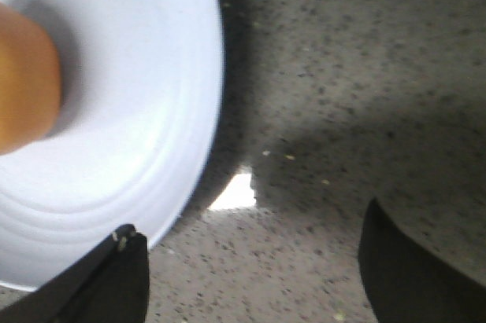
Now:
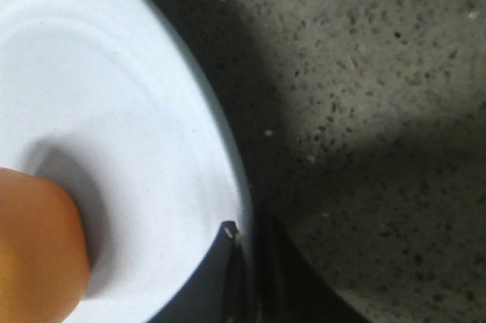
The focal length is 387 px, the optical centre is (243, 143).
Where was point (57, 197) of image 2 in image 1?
[41, 45]
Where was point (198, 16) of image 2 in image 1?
out of view
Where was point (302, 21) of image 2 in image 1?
out of view
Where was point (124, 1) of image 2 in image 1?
out of view
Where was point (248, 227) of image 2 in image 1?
on the gripper
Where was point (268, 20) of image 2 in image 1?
out of view
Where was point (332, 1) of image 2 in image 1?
out of view
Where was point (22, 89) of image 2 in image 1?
out of view
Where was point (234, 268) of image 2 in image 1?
on the gripper
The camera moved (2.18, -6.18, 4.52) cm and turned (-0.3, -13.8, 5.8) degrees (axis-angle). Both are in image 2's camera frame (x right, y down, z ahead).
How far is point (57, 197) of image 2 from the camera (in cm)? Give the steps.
In image 1: (41, 45)
Lens distortion: small
Corrected for the turn = (41, 45) rotated by (0.3, 13.8, -5.8) degrees = (140, 66)
Shift in y = 66 - 197 = -131 px
Pixels from centre = 66 - 143 = -77 px
Depth = (focal length * move down - pixels from centre * move ahead) / shift = (387 * (-6.18) - (-77) * 4.52) / (-131) = (-2391.66 - (-348.04)) / (-131) = -2043.62 / (-131) = 15.6 cm
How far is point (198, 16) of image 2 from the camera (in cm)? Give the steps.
In image 1: out of view, so can't triangulate
Depth: about 13.7 cm
